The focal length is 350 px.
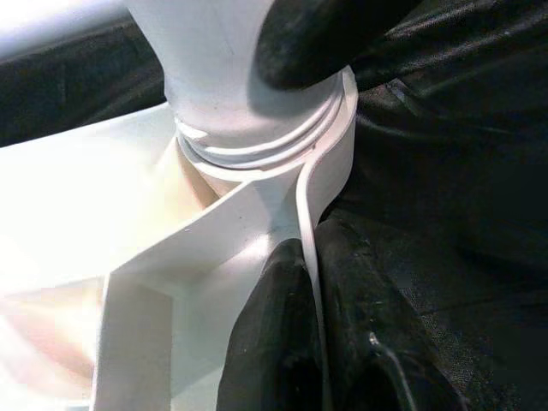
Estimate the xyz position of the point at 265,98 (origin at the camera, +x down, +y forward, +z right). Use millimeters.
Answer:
(-27, 88, -3)

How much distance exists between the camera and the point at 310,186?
0.368ft

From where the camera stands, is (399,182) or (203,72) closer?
(203,72)

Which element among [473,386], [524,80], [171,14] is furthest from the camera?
[524,80]

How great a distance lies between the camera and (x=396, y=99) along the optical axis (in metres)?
0.131

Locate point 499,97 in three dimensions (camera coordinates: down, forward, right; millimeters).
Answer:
(-39, 125, 80)

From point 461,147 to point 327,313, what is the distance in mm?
87

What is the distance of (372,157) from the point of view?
11.9 cm

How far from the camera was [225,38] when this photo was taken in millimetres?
74

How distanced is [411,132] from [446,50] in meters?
0.042

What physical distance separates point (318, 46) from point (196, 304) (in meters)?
0.112

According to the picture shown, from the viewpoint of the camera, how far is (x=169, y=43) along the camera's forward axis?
8.0 cm

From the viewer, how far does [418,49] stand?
0.446 feet

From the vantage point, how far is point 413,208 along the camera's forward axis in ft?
0.375

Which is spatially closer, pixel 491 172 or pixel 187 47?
pixel 187 47

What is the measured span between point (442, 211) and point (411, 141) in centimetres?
2.7

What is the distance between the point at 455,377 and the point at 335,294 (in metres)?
0.054

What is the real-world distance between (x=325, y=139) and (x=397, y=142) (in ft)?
0.095

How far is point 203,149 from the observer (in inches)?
4.12

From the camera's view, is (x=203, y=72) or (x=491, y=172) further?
(x=491, y=172)

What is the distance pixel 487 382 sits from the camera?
0.297ft

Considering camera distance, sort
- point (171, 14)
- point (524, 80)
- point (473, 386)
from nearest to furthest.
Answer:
1. point (171, 14)
2. point (473, 386)
3. point (524, 80)

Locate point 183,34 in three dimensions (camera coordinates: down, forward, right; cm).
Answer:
(-3.7, 7.6, -2.0)
